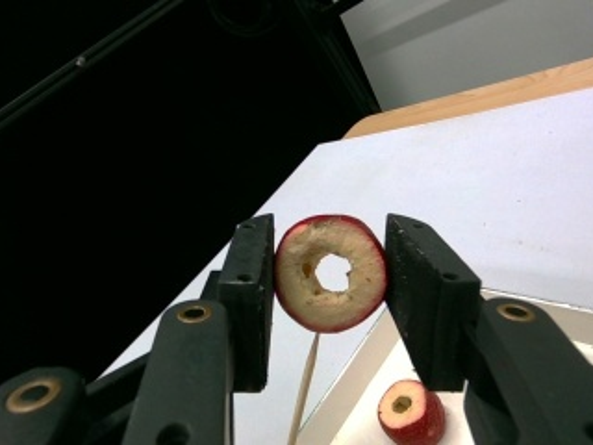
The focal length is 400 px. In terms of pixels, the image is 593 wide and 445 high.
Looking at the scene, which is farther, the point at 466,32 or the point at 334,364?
the point at 466,32

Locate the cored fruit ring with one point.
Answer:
[330,273]

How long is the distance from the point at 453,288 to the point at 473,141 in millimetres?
344

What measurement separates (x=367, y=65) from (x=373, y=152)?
4.384 feet

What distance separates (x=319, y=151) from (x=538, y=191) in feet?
1.207

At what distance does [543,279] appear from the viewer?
22.4cm

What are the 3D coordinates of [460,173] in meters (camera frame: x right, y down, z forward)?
(0.142, -0.042, 0.347)

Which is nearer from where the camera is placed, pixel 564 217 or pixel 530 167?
pixel 564 217

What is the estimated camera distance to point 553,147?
30.1 centimetres

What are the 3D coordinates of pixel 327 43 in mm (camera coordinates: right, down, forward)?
(104, -604, 1357)

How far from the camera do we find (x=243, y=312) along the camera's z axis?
0.235 feet

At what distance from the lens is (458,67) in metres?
1.472

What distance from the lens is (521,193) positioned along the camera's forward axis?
0.937ft

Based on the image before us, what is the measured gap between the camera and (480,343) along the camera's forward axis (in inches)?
2.61

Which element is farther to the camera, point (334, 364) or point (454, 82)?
point (454, 82)

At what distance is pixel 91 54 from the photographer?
993 mm

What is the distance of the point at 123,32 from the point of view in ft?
3.381

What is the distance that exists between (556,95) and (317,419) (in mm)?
331
